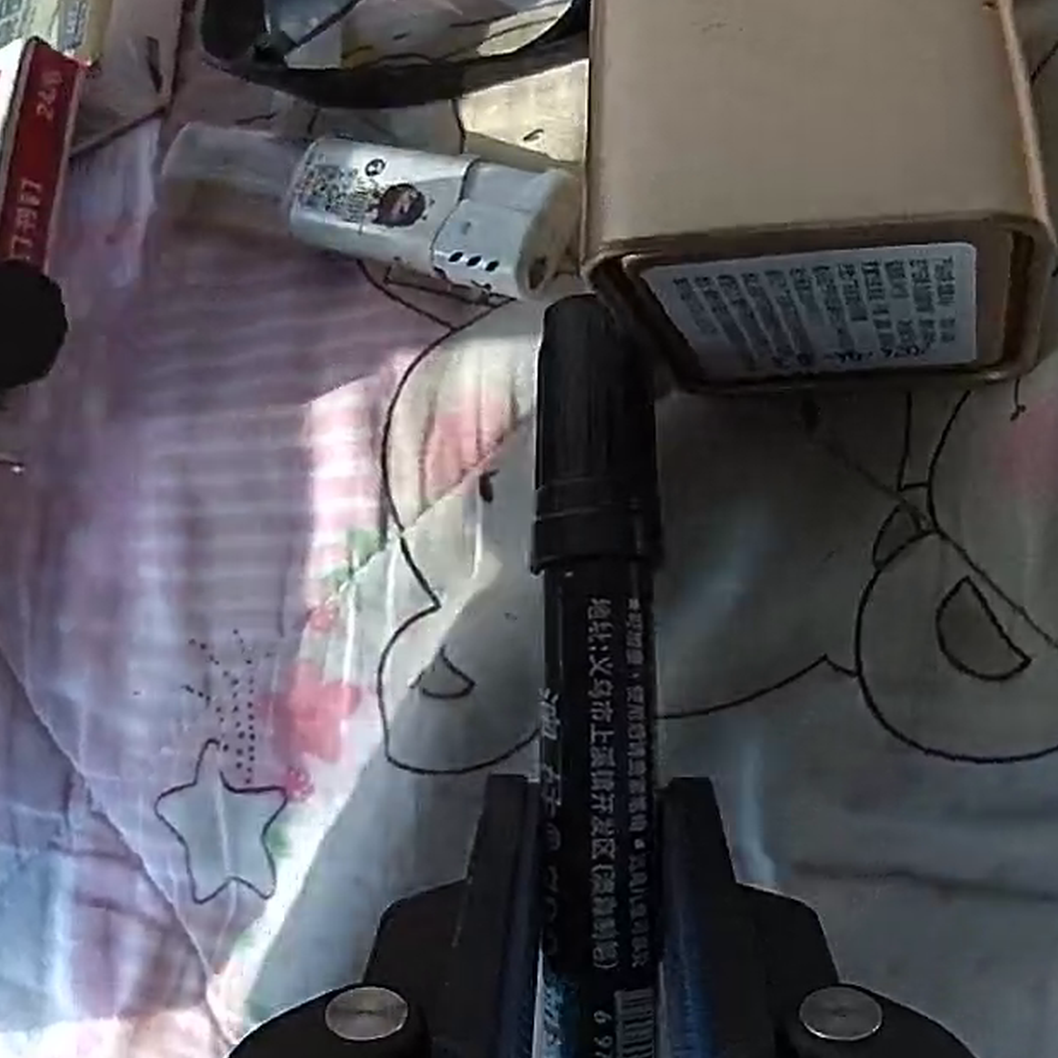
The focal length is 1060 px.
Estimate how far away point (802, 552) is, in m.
0.134
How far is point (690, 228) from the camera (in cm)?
9.9
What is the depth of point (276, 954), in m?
0.150
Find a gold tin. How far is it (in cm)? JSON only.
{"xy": [807, 84], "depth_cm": 9.7}
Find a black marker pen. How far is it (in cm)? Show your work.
Location: (589, 567)
Edges: (540, 842), (662, 841)
Size in the image = sqrt((662 - 540)^2 + (842 - 841)^2) = 122 px
Actual size ≈ 1.3 cm
Distance from the camera = focal length * actual size / size in the image = 1060 * 1.3 / 122 = 11.3 cm
